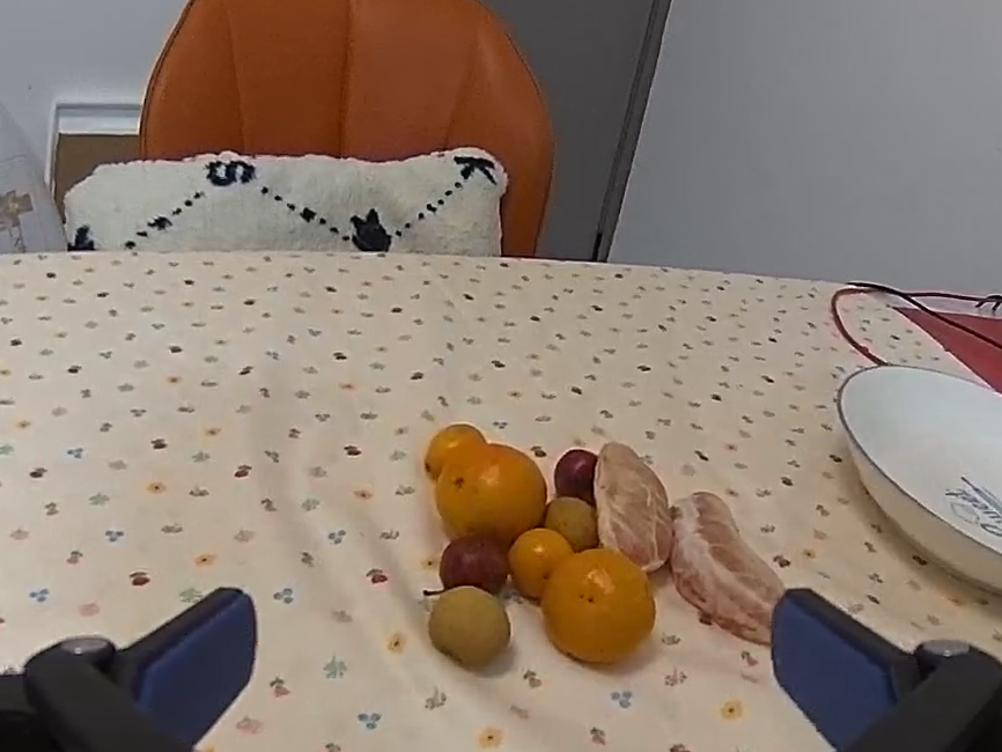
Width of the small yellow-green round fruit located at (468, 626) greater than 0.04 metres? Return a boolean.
false
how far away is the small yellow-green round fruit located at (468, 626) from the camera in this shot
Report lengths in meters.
0.274
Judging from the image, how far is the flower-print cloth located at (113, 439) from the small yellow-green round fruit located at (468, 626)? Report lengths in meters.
0.183
